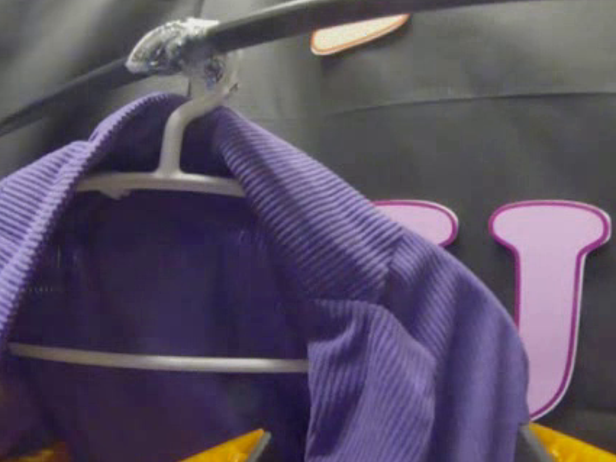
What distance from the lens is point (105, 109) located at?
64.1 cm

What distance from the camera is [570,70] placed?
0.414 meters

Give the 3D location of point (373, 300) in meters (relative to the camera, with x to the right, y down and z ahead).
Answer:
(0.029, 0.036, 0.208)

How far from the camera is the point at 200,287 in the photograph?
222 mm

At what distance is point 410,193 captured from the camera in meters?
0.532

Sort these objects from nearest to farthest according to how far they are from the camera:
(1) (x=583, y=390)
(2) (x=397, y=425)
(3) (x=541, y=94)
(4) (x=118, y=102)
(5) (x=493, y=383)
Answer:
(2) (x=397, y=425)
(5) (x=493, y=383)
(1) (x=583, y=390)
(3) (x=541, y=94)
(4) (x=118, y=102)

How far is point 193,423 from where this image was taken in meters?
0.215

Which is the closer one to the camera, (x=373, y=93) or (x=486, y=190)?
(x=486, y=190)

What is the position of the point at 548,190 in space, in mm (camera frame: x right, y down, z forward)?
(242, -49, 424)

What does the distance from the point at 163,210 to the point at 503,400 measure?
19.9 centimetres

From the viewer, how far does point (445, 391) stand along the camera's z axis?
203 mm

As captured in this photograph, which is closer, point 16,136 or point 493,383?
point 493,383

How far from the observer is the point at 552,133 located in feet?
1.390

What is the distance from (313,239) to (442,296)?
71mm

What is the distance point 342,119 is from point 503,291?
0.331 meters

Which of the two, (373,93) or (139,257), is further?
(373,93)

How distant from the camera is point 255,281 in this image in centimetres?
22.4

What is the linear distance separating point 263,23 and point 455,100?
37.1cm

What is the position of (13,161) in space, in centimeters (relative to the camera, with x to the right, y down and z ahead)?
(-39.4, -10.4, 51.7)

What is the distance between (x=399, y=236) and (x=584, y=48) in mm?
383

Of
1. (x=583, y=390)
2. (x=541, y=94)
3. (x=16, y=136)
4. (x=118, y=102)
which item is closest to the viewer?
(x=583, y=390)

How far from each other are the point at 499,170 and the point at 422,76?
0.175m

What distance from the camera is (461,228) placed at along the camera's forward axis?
0.487 metres
